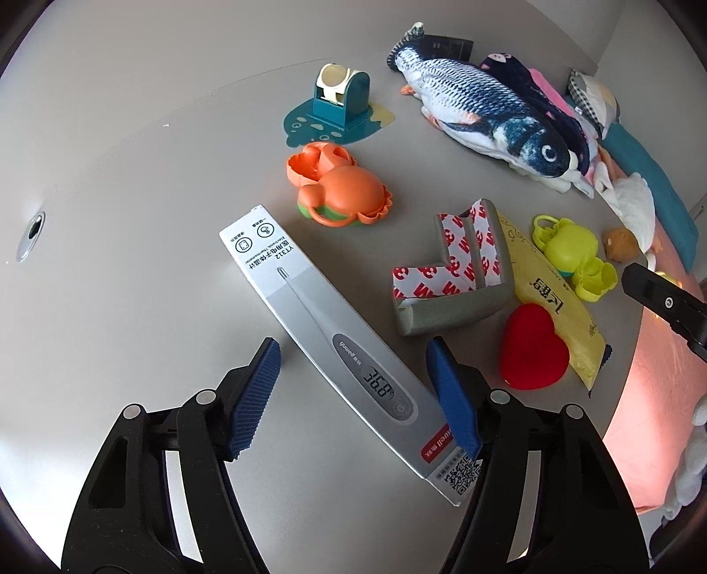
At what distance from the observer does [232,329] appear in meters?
0.12

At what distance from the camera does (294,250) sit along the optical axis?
116 millimetres

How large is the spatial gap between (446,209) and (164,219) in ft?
0.62

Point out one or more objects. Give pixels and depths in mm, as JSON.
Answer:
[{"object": "thermometer box", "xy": [336, 336], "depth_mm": 104}, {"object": "plush fish", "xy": [477, 111], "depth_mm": 163}]

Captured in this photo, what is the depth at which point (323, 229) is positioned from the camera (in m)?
0.15

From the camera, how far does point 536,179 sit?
201 millimetres

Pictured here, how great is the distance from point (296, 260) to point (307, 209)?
0.03 m

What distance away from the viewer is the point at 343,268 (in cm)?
14.4

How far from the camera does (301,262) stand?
115 millimetres

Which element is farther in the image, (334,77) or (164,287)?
(334,77)

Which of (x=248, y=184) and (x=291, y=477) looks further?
(x=248, y=184)

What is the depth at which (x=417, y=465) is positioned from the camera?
0.09 metres

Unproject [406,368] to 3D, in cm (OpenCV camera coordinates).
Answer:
(2.0, 3.4, 10.1)

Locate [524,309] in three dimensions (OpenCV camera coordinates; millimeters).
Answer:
(90, 15, 125)

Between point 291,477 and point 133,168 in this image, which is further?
point 133,168

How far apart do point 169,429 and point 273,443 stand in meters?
0.05

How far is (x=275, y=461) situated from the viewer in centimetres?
9.9

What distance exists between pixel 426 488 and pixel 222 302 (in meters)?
0.14
